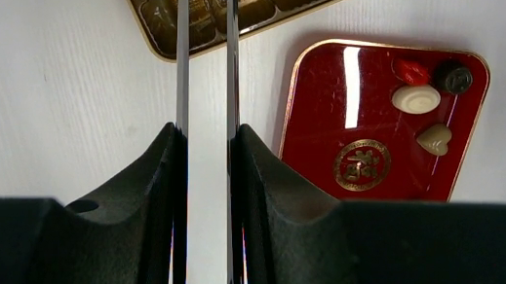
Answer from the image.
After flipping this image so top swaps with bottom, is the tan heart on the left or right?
right
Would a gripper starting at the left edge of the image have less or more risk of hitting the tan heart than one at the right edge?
less
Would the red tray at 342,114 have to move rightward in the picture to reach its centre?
no
